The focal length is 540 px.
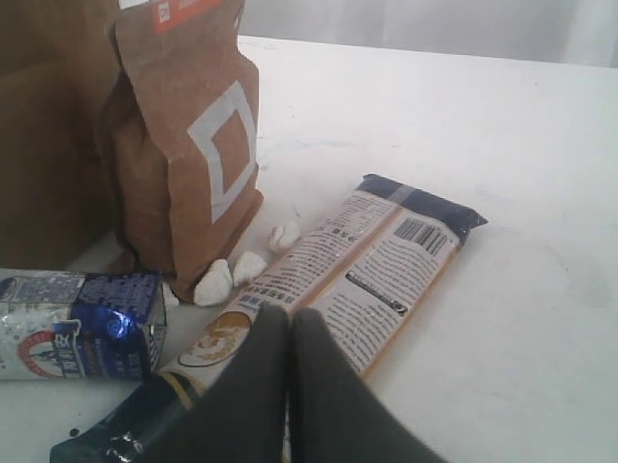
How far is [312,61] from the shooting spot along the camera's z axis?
677 millimetres

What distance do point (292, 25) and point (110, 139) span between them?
1.902 feet

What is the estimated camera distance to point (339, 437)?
7.3 cm

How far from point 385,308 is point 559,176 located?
0.853 feet

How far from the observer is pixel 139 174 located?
0.936ft

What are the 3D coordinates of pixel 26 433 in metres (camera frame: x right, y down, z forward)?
(-0.142, 0.102, 0.277)

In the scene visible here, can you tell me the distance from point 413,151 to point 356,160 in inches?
2.33

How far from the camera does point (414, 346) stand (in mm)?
334

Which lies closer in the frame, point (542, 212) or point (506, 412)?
point (506, 412)

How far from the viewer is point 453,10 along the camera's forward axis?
0.752m

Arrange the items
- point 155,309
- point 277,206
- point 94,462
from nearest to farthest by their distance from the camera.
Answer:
point 94,462 → point 155,309 → point 277,206

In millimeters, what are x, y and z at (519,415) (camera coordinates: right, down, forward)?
(112, 98, 302)

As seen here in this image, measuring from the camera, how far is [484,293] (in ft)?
1.223

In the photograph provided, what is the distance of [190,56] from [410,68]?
17.31 inches

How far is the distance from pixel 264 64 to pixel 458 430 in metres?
0.499

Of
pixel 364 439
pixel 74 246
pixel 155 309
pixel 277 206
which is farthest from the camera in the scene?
pixel 277 206

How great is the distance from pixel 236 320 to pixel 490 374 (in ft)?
0.490

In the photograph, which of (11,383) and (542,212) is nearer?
(11,383)

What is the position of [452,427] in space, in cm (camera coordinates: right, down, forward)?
(7.5, 10.2, 29.5)

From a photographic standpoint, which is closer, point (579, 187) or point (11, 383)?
point (11, 383)

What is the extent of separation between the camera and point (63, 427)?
0.281 m

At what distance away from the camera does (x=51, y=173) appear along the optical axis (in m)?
0.330

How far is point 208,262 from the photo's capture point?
357mm
